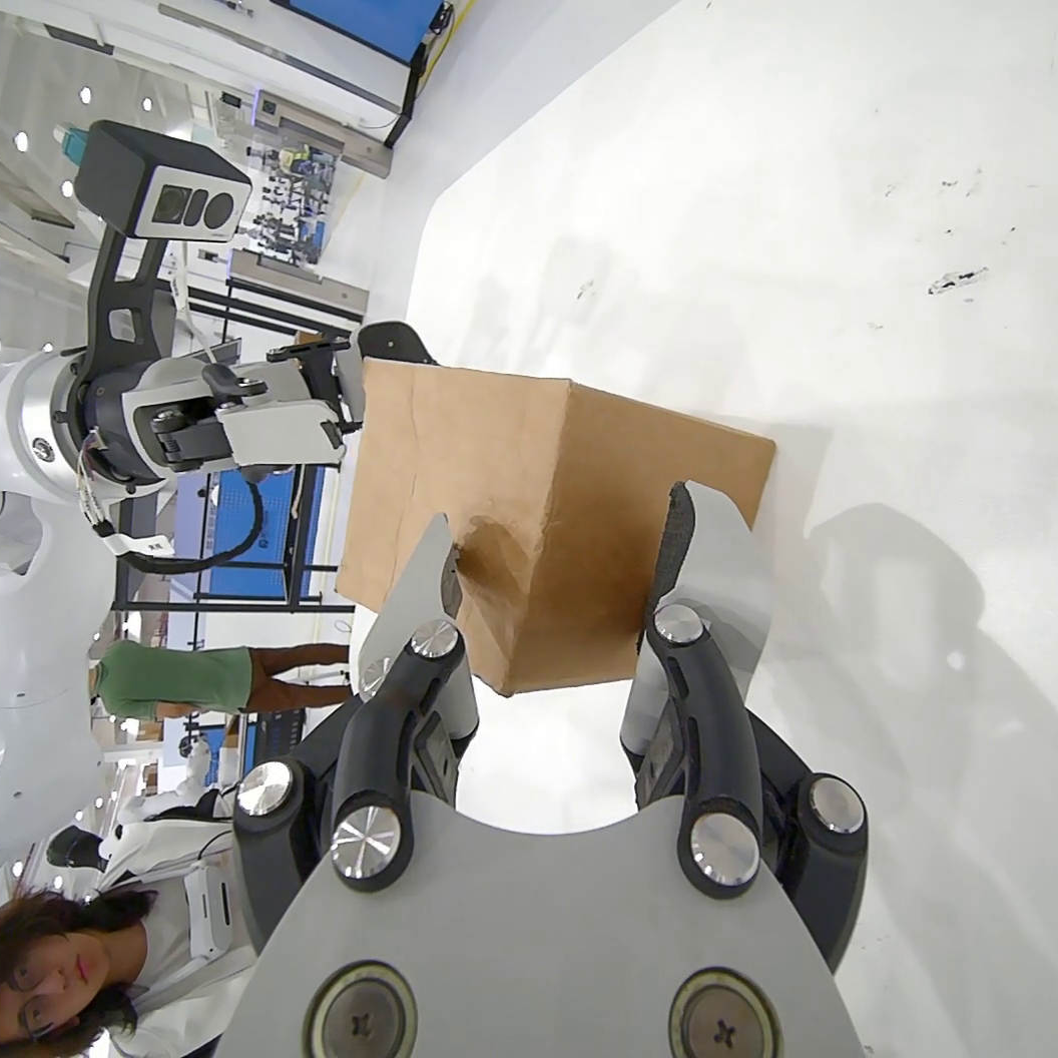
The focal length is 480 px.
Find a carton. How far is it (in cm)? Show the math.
Pixel: (556, 483)
Opposite edges: (491, 686), (579, 384)
Apparent size = √((579 - 491)² + (686 - 384)²) = 315 px
True size ≈ 7.5 cm
Depth = focal length × true size / apparent size = 480 × 7.5 / 315 = 11.4 cm
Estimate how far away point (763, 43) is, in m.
0.164
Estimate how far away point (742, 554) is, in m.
0.088
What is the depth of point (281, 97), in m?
3.093
